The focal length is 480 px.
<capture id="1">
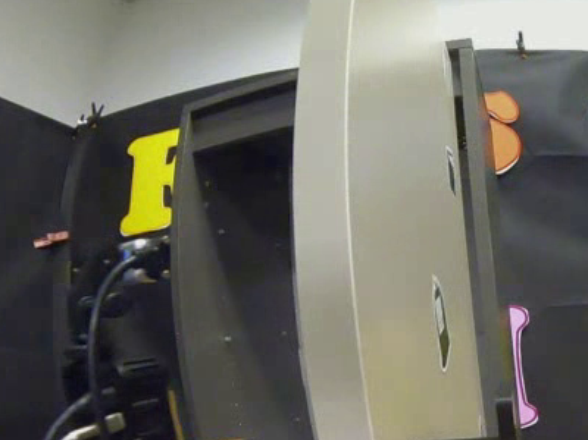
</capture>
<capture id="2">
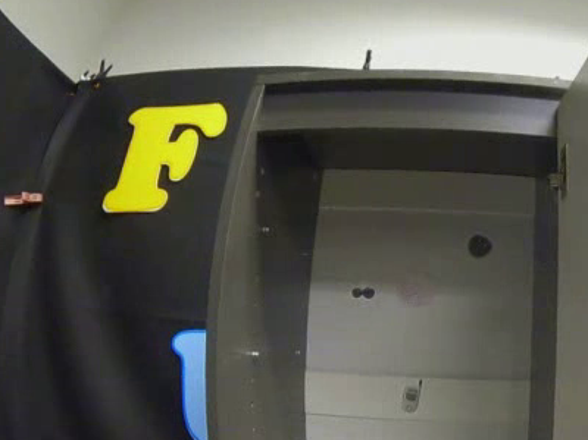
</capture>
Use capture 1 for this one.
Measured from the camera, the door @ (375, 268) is 13 cm away.
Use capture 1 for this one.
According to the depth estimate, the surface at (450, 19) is 113 cm from the camera.
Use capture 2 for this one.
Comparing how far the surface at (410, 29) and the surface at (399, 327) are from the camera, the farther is the surface at (410, 29).
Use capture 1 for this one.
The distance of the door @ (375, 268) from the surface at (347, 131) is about 4 cm.
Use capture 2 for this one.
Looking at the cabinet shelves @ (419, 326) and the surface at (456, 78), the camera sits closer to the surface at (456, 78).
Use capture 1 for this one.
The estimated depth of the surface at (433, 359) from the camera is 18 cm.
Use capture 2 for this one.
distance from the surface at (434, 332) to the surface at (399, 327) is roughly 5 cm
